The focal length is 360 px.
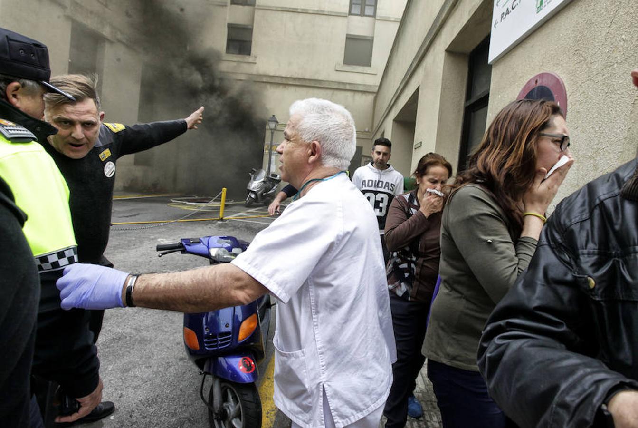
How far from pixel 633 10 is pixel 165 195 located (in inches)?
676

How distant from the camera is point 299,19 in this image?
18.2 metres

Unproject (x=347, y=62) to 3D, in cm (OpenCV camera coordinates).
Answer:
(150, -783, 1867)

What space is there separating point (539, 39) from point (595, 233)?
2.48 m

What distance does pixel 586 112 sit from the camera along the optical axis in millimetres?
2020

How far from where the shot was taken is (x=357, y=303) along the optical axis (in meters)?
1.25

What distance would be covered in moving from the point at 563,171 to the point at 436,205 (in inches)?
35.5

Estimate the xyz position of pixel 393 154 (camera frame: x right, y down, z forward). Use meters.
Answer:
(2.22, -1.77, 10.84)

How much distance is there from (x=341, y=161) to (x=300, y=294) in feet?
1.72

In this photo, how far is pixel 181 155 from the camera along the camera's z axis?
63.8 feet

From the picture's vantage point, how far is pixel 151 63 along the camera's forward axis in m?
17.5

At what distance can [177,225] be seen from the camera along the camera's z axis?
27.2ft

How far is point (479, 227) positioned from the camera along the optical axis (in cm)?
125

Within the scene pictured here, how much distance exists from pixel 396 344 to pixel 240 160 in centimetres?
1870

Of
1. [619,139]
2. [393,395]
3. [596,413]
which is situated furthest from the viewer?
[393,395]

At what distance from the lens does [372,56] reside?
60.1 feet

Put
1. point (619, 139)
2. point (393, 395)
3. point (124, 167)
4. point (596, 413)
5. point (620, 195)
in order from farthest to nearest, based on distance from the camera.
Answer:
1. point (124, 167)
2. point (393, 395)
3. point (619, 139)
4. point (620, 195)
5. point (596, 413)

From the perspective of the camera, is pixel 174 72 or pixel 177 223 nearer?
pixel 177 223

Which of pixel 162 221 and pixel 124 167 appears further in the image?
pixel 124 167

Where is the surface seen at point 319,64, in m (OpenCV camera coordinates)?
(0.05, -7.47, 18.16)

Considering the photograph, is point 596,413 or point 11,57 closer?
point 596,413

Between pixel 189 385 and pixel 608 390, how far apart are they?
2.66m

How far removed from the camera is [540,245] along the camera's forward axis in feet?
2.65
